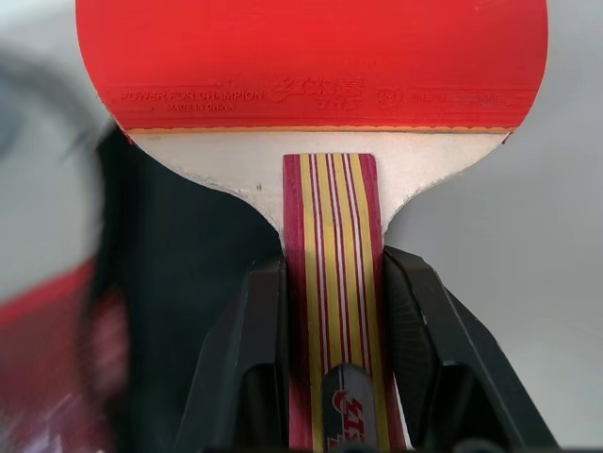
Input: Guess how far pixel (x=285, y=248) is from the lens. Round it. Answer in a sentence.
Output: I'd say 0.09m.
Input: Guess how far pixel (x=426, y=322) is from the lens. Round it. Answer in a sentence.
Output: I'd say 0.06m.
Input: Guess how far pixel (x=291, y=209) is from the lens. Round it. Answer in a sentence.
Output: I'd say 0.09m.
Input: Guess how far pixel (x=178, y=20) is from the lens. Round it. Answer in a sentence.
Output: I'd say 0.10m.
